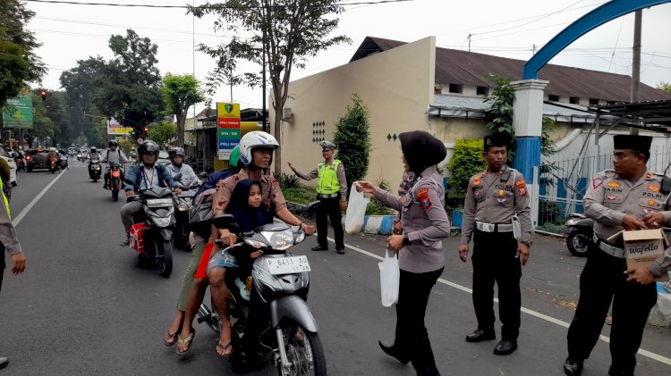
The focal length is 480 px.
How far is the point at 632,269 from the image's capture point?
3.15 metres

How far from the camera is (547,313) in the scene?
5.34 m

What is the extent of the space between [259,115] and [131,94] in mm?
30457

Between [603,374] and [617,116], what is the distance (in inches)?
364

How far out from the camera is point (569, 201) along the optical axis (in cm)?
995

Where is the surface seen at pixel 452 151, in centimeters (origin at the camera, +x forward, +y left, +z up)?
(1150, -278, 87)

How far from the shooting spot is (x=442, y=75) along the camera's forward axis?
18.6 meters

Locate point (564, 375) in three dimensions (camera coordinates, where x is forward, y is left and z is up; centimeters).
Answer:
(374, -177, -146)

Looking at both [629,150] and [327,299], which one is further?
[327,299]

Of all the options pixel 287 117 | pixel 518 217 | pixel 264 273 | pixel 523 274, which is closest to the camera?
pixel 264 273

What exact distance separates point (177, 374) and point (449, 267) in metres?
4.73

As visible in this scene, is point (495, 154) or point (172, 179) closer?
point (495, 154)

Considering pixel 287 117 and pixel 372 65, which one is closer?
pixel 372 65

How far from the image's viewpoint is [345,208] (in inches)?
310

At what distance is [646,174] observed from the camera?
349cm

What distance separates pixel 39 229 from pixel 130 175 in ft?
14.0

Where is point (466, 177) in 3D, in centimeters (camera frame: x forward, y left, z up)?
(1090, -296, 24)

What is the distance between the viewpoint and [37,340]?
4266mm

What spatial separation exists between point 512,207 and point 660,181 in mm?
1115

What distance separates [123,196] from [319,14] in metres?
8.69

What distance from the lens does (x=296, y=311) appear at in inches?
116

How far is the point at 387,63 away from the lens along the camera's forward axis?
13.4 m

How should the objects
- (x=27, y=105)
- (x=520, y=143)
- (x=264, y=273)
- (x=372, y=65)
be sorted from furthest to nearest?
(x=27, y=105), (x=372, y=65), (x=520, y=143), (x=264, y=273)
